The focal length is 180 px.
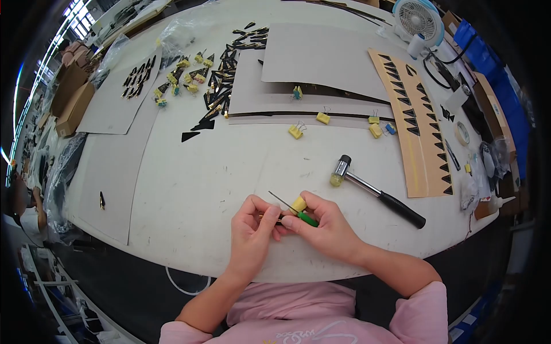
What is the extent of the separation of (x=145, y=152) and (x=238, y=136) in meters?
0.247

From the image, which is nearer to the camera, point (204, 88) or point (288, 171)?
point (288, 171)

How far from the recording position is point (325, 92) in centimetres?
35.7

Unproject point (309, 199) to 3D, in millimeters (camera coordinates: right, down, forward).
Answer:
(54, 37, 241)

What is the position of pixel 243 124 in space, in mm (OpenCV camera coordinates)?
(-58, -105, 363)

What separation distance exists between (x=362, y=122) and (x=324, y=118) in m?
0.094

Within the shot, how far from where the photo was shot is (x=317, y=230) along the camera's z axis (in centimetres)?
22.0

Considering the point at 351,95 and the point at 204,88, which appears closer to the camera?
the point at 351,95

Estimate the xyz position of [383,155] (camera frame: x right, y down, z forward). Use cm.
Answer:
(24.1, -3.8, 32.1)

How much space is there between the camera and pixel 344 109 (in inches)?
13.22

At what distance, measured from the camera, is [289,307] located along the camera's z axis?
289 millimetres

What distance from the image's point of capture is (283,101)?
35.4 cm

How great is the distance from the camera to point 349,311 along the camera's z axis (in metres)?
0.285

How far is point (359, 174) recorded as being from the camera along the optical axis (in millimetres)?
313

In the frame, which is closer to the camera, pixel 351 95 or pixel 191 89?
pixel 351 95

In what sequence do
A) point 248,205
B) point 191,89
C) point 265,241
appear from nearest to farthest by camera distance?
point 265,241 → point 248,205 → point 191,89

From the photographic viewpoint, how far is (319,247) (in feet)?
0.699

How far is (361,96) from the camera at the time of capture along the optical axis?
34.1 centimetres

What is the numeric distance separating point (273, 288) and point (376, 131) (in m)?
0.419

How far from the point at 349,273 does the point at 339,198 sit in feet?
0.465

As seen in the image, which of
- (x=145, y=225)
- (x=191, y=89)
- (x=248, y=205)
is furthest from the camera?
(x=191, y=89)

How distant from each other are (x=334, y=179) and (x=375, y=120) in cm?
18.7

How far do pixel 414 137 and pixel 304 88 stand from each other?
29.2 centimetres
